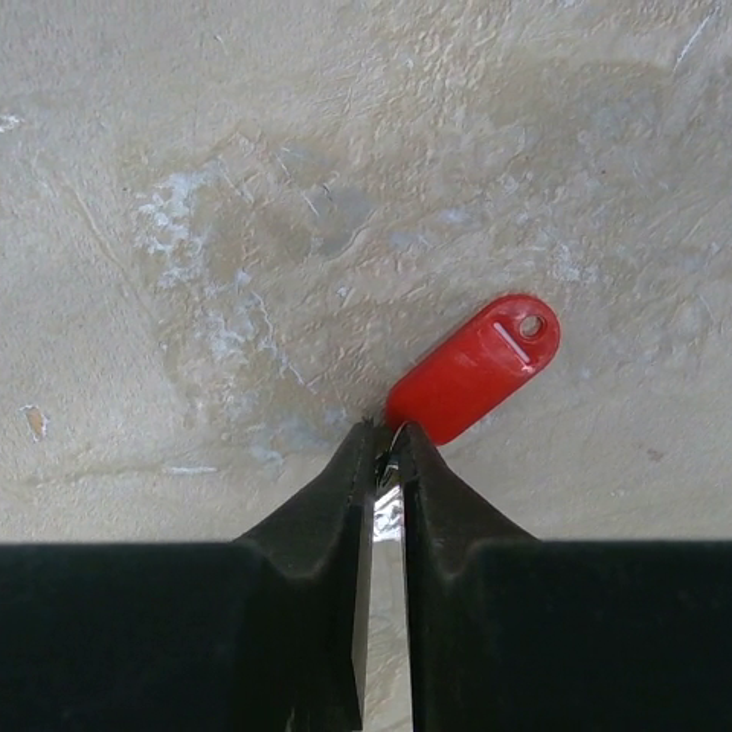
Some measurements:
Q1. The key at (476,366) — how far ahead of the fingertips along the approach axis? Report lengths in centimeters. Digits only.
A1. 0.9

Q2. Which direction, left or right, aligns the end effector with the key at (476,366)?
A2. right

